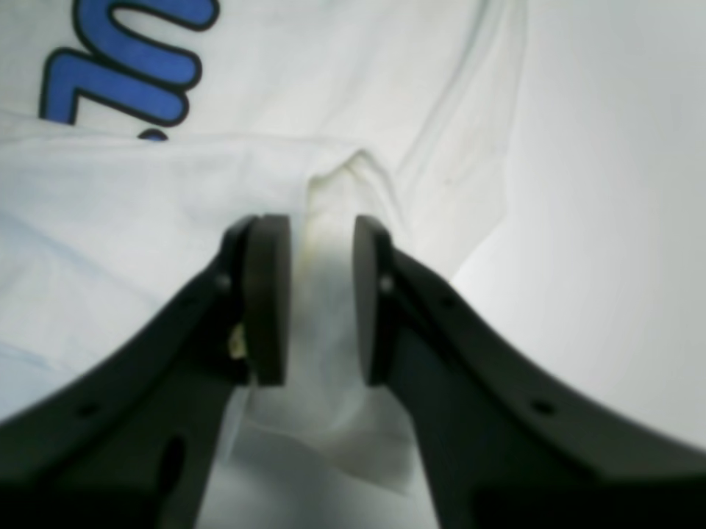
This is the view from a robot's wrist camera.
What distance separates the spot at (x=198, y=191) from the camera in centimeters? Format: JSON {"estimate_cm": 14.9}
What is the distance between the camera and the spot at (x=604, y=135) in centimeters? Format: JSON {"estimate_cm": 17.9}
From the viewpoint of this shot, is the spot at (x=340, y=204) under 35 centimetres away? Format: JSON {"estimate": true}
Please tell me the depth of the spot at (x=672, y=34) as seen from the camera. Use centimeters. Format: JSON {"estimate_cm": 18.2}
Depth reading at the spot at (x=564, y=338) in centimeters? Format: JSON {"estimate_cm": 18.0}
Is the spot at (x=497, y=26) in excess of 40 centimetres from the lens? Format: JSON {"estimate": false}
What distance is the spot at (x=54, y=294) from the camera at in centimeters? Format: JSON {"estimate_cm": 16.9}
